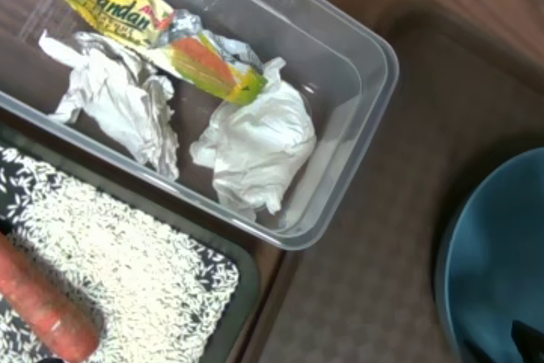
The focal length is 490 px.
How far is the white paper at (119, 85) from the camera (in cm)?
31.7
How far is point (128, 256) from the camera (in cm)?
32.6
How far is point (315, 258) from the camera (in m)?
0.360
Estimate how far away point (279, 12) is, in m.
0.292
